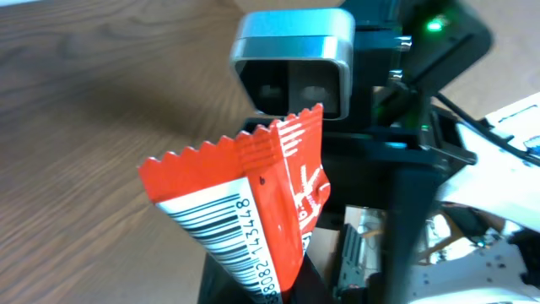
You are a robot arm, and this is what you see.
What margin of depth does the spot at (243, 13) have over the spot at (113, 59)?

36.7cm farther.

How far away does the spot at (16, 66) sit from the point where this was shot?

The spot at (16, 66) sits about 37.5cm away.

Looking at this photo, what's the depth of the spot at (103, 123)?

Its depth is about 42.0cm.

What's the distance to the spot at (253, 149) from the camera position?

The camera is 5.6cm from the spot at (253, 149).

How far back from the lens is the spot at (359, 67)?

Close to 10.6cm.

Where along the depth axis is the spot at (153, 236), counting from the camera?

Looks like 39.8cm.

